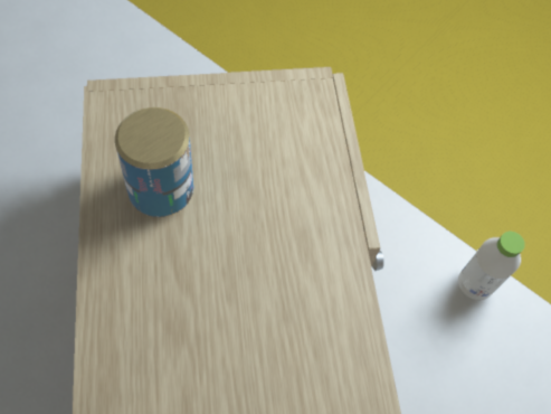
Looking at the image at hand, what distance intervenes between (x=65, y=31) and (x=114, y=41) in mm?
89

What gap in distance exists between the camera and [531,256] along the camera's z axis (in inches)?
70.78

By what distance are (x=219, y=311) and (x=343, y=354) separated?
13.2 centimetres

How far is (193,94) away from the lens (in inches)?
31.61

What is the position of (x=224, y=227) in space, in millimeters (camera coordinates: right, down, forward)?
(-57, 23, 720)

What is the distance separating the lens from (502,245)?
815mm

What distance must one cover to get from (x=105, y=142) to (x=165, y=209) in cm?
12.7

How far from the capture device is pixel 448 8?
87.52 inches

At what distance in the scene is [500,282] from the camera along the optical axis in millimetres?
868

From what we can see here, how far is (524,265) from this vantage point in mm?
1784

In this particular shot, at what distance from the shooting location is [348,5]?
7.221ft

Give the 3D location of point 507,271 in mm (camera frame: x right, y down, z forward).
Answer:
(294, 81, 840)

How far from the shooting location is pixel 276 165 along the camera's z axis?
76.3cm

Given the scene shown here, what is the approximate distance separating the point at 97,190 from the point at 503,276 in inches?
20.38

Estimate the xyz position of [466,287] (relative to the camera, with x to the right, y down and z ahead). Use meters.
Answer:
(0.263, 0.110, 0.913)

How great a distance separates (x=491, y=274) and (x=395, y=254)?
14.4 centimetres

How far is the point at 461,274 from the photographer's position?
92.7 cm
